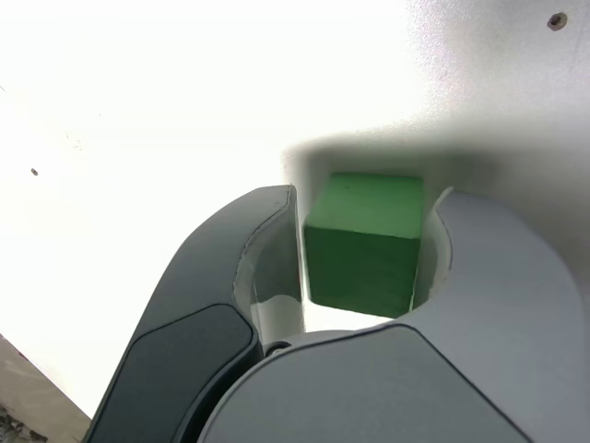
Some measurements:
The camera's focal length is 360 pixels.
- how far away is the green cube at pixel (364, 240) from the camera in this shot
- 111 millimetres
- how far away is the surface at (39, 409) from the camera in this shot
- 3190 millimetres
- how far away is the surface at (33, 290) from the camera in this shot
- 318 millimetres
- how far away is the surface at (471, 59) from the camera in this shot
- 112 millimetres
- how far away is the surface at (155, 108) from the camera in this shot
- 161 millimetres
